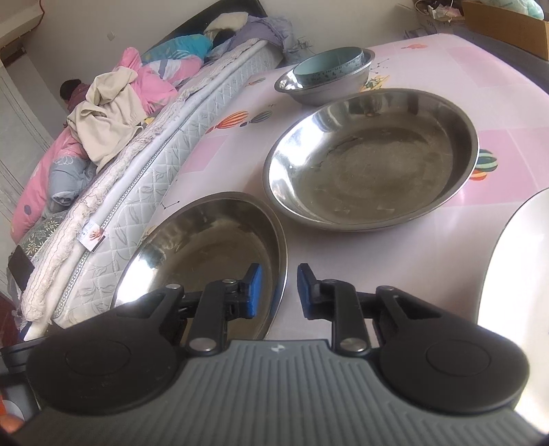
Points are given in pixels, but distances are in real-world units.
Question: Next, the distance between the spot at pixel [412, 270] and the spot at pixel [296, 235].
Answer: ~0.100 metres

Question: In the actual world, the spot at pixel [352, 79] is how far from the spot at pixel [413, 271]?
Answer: ~0.268 metres

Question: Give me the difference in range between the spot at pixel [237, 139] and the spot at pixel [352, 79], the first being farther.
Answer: ~0.103 metres

